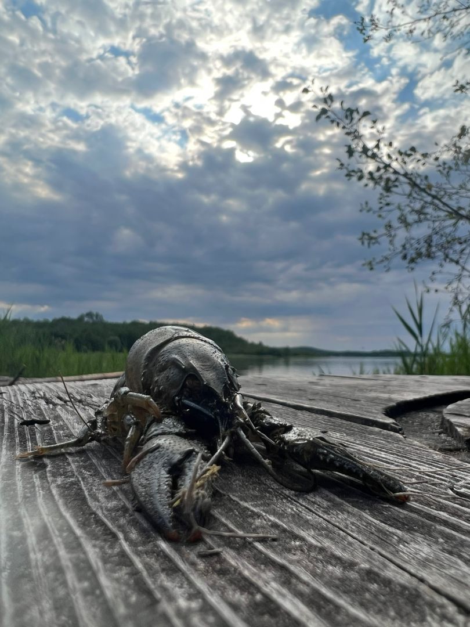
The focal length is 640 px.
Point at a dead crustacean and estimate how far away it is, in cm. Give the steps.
Location: (200, 429)
Endpoints: (106, 404), (407, 495)
Apparent size = sqrt((407 - 106)^2 + (495 - 404)^2) = 314 px
Physical size: about 7.5 cm
Depth = focal length * physical size / apparent size = 640 * 7.5 / 314 = 15.3 cm
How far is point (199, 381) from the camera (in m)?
0.158
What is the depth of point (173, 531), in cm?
11.5
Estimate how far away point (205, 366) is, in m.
0.164
